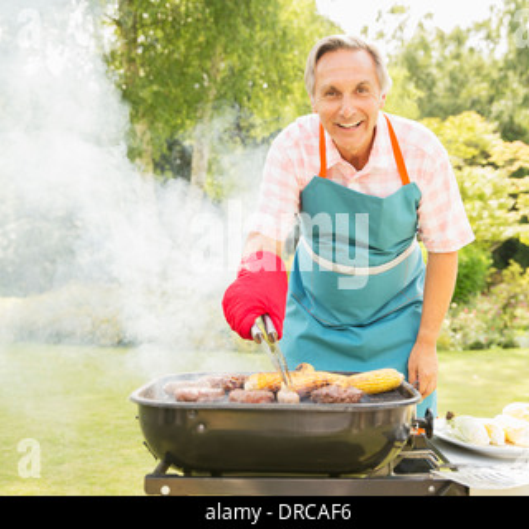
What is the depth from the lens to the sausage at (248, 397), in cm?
156.7
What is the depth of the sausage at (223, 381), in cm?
180.2
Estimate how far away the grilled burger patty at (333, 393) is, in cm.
158.4
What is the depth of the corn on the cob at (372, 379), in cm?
174.8
